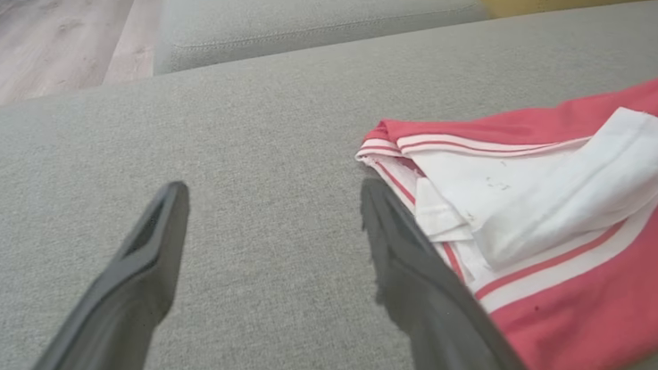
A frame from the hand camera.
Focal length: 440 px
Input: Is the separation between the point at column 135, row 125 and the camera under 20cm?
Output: no
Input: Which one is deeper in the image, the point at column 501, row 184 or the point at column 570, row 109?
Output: the point at column 570, row 109
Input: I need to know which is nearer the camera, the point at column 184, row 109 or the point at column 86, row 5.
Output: the point at column 184, row 109
